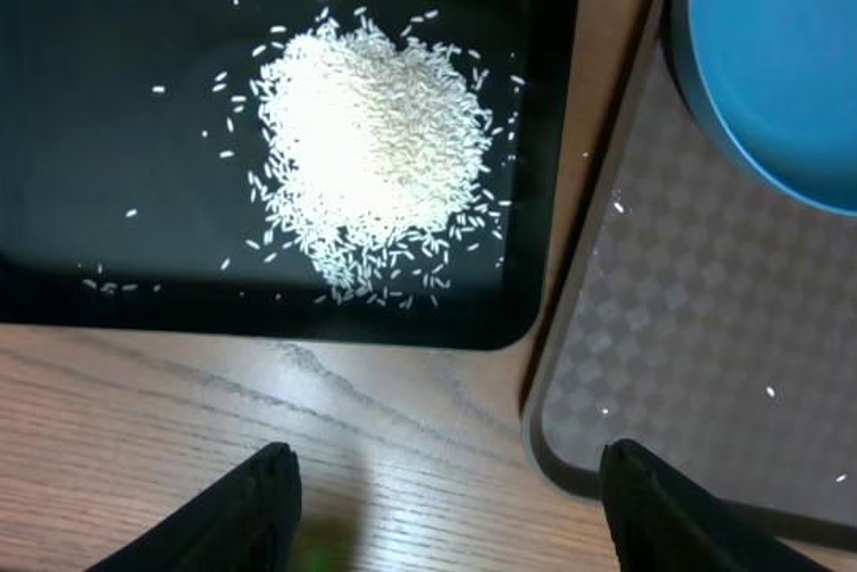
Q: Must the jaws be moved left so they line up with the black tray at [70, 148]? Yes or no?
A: yes
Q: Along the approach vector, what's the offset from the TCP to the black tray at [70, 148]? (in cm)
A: Around 17.2 centimeters to go.
